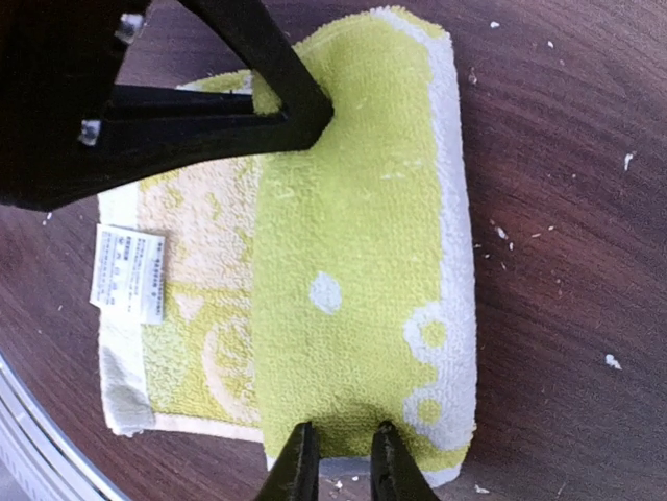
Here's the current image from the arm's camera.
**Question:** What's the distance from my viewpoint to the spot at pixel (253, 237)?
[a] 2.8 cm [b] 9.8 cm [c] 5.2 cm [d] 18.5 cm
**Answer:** b

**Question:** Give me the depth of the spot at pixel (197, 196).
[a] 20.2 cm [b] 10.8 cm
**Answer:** b

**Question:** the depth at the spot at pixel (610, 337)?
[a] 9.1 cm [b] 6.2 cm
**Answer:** a

